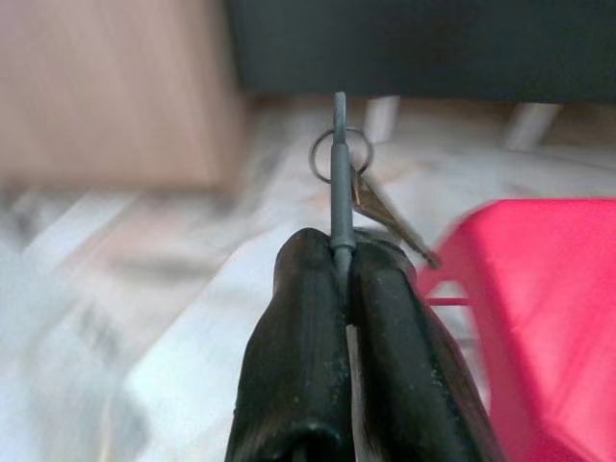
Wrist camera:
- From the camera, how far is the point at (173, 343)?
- approx. 79.4 centimeters
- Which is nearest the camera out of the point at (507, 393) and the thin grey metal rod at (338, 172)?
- the thin grey metal rod at (338, 172)
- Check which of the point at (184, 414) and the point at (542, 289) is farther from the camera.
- the point at (184, 414)
